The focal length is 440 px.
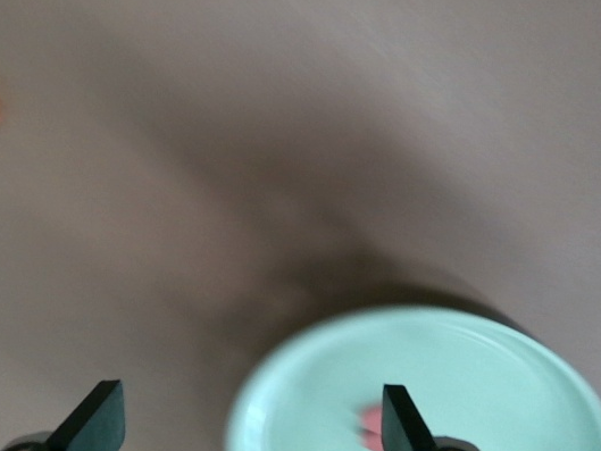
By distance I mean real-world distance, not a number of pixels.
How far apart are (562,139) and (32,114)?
10.44 inches

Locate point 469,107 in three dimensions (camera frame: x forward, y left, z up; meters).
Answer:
(0.205, -0.078, 0.054)

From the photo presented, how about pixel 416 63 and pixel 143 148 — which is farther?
pixel 143 148

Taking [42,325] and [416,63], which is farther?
[42,325]

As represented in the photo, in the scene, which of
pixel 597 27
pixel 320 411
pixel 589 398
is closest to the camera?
pixel 597 27

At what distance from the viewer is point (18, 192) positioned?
243 millimetres

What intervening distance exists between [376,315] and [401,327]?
0.029 meters

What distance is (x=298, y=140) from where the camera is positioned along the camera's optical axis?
0.715 ft

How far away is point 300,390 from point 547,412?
0.133m

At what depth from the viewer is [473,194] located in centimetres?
21.6

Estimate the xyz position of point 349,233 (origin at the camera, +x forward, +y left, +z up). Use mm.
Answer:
(228, -25, -4)

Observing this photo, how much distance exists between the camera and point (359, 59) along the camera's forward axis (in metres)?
0.205

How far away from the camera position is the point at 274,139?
0.219 metres

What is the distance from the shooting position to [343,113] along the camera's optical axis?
21.2 cm

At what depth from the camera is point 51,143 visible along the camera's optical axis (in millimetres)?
232

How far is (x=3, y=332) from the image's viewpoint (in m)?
0.271

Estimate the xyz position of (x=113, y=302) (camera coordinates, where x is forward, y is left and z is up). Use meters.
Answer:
(0.256, 0.111, -0.046)

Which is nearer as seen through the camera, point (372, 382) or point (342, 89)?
point (342, 89)

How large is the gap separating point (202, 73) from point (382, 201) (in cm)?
10.9

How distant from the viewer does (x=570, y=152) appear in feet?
0.676

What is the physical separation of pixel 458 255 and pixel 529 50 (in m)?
0.098

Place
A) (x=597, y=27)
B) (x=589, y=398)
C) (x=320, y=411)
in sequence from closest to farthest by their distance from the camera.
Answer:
(x=597, y=27), (x=589, y=398), (x=320, y=411)

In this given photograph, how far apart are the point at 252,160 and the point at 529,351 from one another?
0.168 metres
